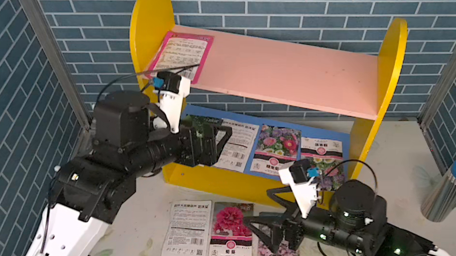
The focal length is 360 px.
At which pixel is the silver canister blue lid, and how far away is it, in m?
(444, 201), 0.921 m
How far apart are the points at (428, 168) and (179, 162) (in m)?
0.889
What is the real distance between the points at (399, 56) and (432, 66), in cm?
59.3
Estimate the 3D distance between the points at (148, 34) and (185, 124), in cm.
19.8
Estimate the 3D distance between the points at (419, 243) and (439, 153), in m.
0.795
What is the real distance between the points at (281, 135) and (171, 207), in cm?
37.1
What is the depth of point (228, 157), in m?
0.945
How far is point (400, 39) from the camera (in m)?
0.622
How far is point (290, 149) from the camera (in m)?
0.967
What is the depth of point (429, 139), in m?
1.253
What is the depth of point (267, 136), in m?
0.995
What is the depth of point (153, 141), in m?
0.530
